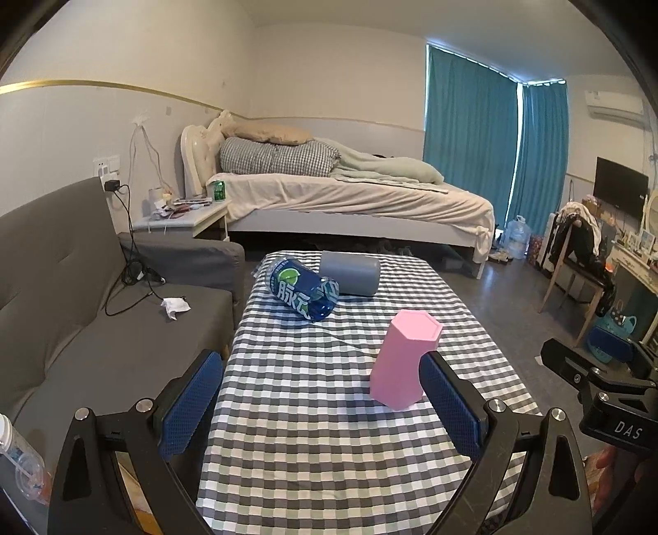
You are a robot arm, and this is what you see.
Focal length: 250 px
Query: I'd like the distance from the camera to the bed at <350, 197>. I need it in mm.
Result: Maybe 1459 mm.
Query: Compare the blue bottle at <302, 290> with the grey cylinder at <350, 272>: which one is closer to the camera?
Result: the blue bottle
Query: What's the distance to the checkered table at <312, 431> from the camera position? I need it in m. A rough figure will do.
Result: 0.22 m.
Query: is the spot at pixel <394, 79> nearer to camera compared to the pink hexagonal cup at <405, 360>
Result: no
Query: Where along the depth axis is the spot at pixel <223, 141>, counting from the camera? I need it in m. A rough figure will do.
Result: That's 1.63 m.
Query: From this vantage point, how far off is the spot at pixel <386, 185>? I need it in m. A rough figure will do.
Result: The depth is 1.45 m.
